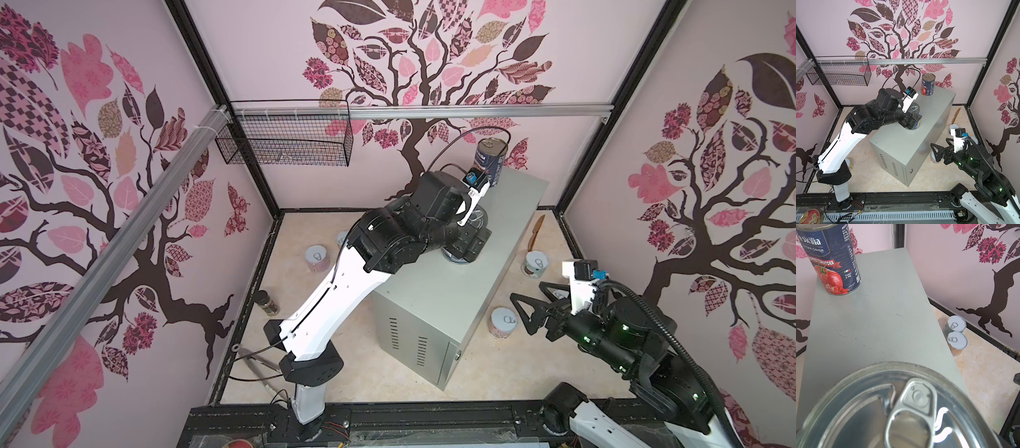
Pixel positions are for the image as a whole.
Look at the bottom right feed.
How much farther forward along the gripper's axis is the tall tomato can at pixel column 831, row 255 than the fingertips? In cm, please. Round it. Around 17 cm
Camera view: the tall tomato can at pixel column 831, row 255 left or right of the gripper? Left
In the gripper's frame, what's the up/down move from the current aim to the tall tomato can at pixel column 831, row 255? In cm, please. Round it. Up 9 cm
